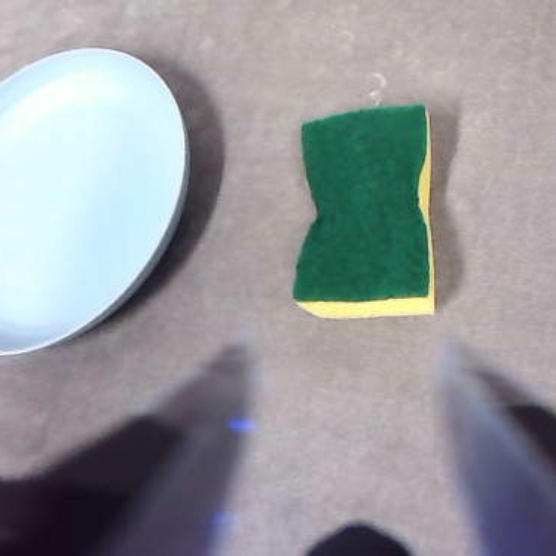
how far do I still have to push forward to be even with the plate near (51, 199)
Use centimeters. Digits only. 29.2
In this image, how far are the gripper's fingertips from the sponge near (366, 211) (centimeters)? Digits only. 19.0
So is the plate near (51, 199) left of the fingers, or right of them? left
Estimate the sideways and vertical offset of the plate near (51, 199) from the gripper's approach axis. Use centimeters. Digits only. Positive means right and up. (-18.9, -6.9)
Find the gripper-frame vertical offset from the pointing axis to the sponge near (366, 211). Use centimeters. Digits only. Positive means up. -3.8
